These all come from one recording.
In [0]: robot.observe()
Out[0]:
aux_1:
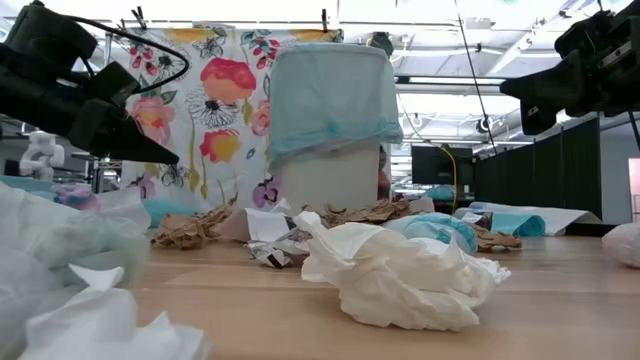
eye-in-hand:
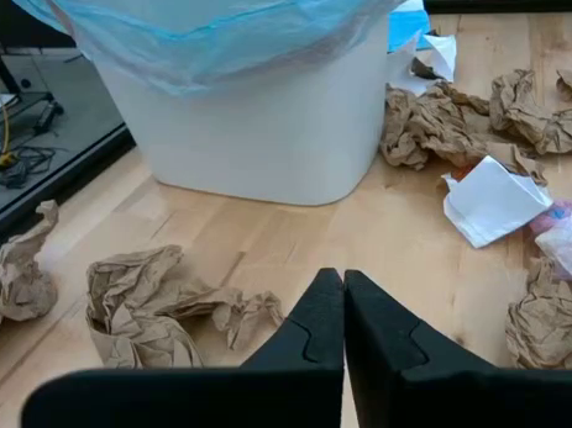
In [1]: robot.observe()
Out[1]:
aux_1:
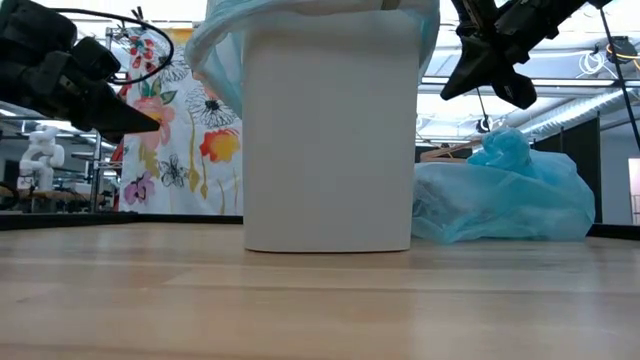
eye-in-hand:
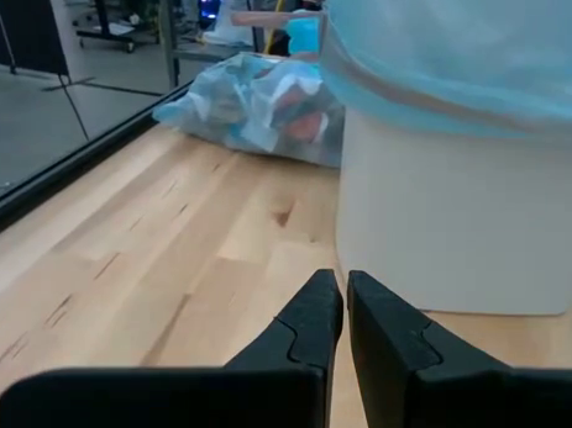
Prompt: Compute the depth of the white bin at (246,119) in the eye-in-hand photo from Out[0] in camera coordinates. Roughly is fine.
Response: approx. 26 centimeters

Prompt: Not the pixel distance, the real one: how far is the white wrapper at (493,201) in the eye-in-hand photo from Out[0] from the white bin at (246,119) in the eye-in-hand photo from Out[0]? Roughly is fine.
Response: approx. 16 centimeters

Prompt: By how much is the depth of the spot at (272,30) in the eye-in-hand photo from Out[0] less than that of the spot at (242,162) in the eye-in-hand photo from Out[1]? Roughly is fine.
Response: 28 centimeters

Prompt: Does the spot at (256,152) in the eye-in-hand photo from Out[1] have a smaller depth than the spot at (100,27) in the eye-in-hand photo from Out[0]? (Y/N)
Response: N

